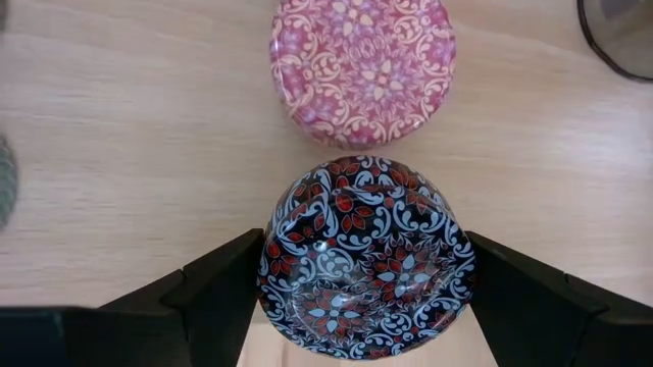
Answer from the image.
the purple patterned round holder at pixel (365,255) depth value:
3.3in
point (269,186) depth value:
5.6in
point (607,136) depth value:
6.2in
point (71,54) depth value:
5.3in
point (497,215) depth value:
5.9in
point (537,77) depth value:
6.0in
